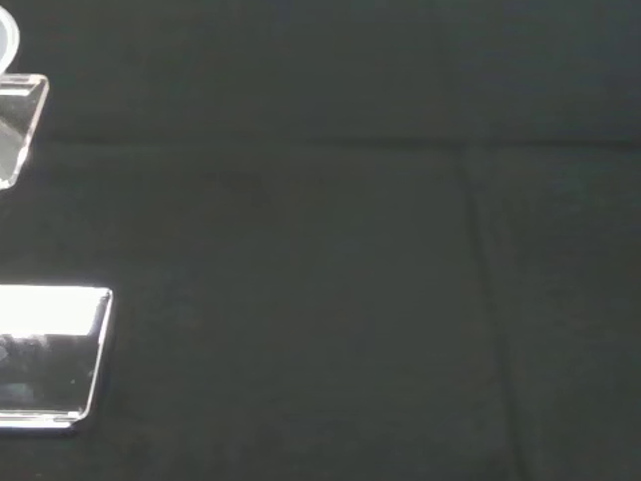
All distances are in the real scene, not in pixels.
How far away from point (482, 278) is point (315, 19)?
0.328m

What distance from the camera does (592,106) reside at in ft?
2.266

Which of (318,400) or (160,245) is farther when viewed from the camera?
(160,245)

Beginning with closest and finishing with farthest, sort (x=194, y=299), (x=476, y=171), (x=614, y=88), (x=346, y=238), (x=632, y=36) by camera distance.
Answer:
(x=194, y=299) → (x=346, y=238) → (x=476, y=171) → (x=614, y=88) → (x=632, y=36)

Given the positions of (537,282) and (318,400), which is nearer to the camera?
(318,400)

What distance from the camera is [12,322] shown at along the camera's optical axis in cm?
51.6

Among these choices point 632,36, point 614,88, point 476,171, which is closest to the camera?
point 476,171

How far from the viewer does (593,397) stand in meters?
0.502

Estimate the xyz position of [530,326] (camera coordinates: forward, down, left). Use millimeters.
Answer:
(535, 56, -136)

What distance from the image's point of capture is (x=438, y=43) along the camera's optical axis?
0.743 meters

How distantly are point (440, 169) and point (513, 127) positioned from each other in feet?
0.269

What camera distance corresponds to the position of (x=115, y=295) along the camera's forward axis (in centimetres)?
53.6

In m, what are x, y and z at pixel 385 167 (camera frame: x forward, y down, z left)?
(0.631, -0.056, -0.050)

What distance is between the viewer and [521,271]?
0.566 m

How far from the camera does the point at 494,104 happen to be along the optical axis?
27.05 inches

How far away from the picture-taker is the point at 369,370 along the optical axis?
0.506 m

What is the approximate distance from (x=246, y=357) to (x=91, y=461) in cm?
11.0

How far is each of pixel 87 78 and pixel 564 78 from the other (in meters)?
0.408

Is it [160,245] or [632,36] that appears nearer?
[160,245]

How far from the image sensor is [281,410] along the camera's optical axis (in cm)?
48.4

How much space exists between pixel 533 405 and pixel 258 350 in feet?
0.558

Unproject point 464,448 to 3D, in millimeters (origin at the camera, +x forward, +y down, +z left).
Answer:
(474, 120, -83)

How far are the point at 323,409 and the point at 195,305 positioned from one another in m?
0.113
